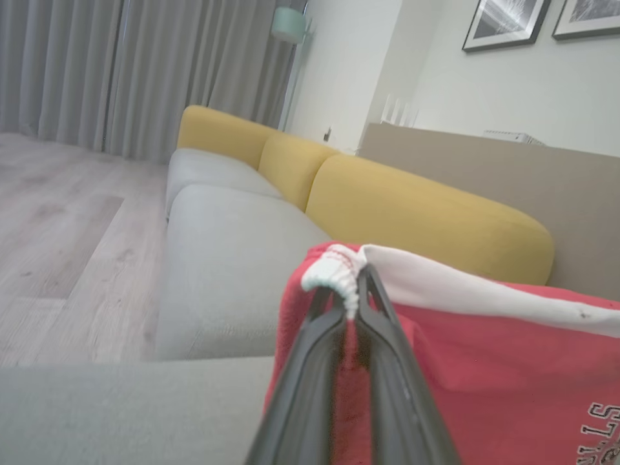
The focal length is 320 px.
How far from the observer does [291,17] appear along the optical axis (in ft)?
9.393

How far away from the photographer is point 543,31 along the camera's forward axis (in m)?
1.226

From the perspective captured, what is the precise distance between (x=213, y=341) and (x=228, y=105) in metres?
3.356

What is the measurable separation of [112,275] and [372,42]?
1.914m

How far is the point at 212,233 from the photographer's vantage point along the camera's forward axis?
930 mm

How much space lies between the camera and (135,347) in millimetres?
930

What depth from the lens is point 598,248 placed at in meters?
0.720

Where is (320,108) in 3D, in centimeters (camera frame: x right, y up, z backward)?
(9.0, 101.0, -261.9)

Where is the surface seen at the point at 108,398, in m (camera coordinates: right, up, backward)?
(-0.211, -0.174, -0.342)

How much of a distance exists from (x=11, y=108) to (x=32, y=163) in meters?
1.099

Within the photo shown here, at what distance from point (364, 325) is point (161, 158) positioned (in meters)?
3.768

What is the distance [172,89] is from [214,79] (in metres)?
0.406

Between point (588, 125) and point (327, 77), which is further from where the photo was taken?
point (327, 77)

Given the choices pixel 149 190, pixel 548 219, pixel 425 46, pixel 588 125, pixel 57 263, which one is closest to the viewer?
pixel 548 219

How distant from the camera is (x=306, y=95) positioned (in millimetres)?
2966

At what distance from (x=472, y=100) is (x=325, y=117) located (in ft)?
3.891

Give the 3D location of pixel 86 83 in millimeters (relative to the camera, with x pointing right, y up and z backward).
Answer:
(-1961, 1315, -3015)

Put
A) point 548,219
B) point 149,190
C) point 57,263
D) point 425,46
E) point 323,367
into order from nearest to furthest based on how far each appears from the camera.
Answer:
point 323,367
point 548,219
point 57,263
point 425,46
point 149,190

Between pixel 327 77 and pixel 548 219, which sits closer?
pixel 548 219

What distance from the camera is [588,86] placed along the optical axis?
1.036 m

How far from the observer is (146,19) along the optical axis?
3027 millimetres

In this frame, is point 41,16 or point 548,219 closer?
point 548,219

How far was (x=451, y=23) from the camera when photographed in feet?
5.707
